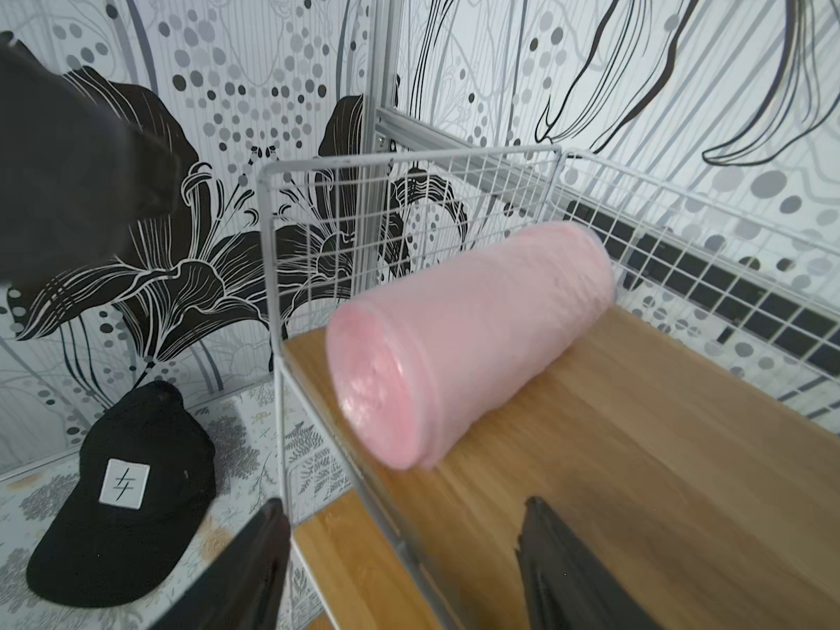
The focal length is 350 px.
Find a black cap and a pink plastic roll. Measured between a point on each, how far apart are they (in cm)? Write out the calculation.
Black cap: at (121, 532), depth ≈ 42.2 cm
Pink plastic roll: at (439, 342), depth ≈ 10.0 cm
Offset across the image ≈ 42.2 cm
Depth offset = 42.2 − 10.0 = 32.2 cm
Distance = √(offset across the image² + depth offset²) = √(42.2² + 32.2²) = 53.1 cm
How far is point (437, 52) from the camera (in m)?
0.457
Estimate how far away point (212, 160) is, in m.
0.468
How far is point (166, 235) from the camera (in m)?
0.484
